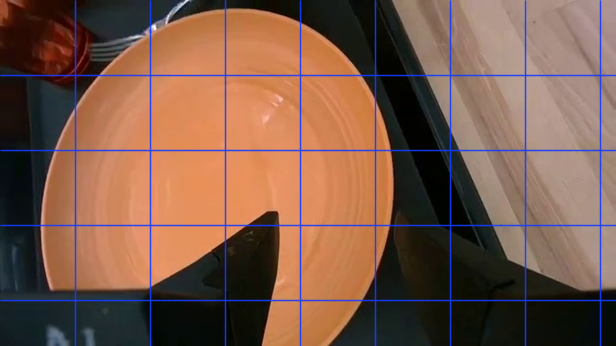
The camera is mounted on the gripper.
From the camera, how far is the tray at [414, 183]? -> About 19.1 centimeters.
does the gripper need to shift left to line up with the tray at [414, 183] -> Nope
